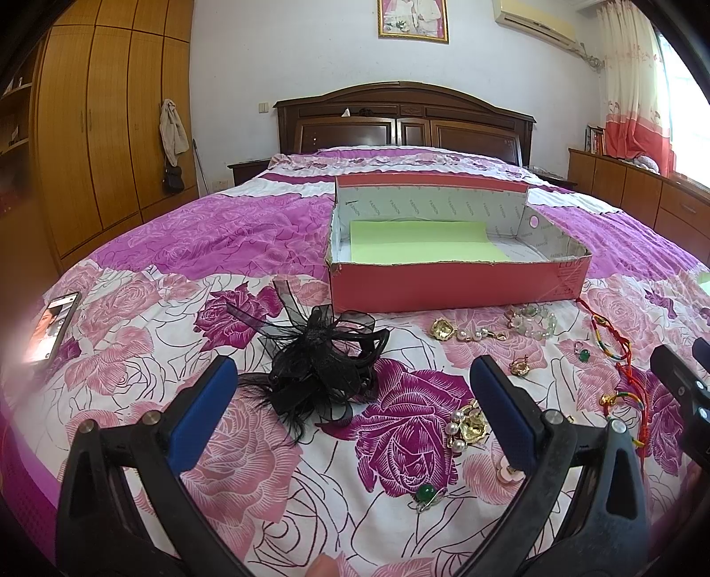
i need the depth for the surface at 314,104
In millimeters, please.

around 1729 millimeters

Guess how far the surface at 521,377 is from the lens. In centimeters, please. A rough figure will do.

around 15 centimeters

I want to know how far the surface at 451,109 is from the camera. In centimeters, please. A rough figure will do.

around 165 centimeters

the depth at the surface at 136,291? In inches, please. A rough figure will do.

around 10 inches

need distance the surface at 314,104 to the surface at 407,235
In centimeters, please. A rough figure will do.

around 192 centimeters

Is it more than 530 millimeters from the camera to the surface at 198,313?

no

